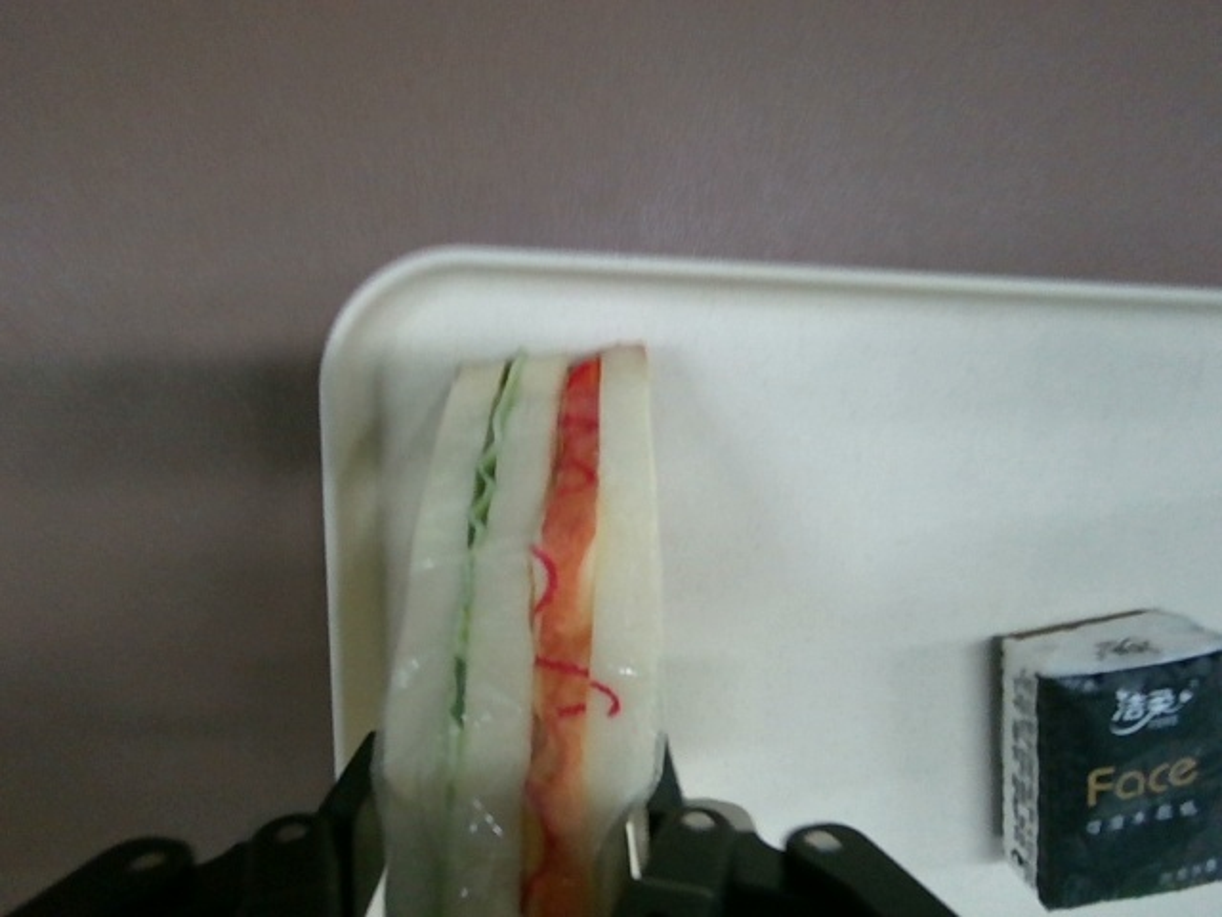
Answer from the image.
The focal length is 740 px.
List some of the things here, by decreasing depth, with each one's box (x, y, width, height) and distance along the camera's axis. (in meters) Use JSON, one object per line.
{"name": "white tray", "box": [321, 250, 901, 667], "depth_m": 0.196}
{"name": "black tissue pack", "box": [1001, 611, 221, 296], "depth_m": 0.180}

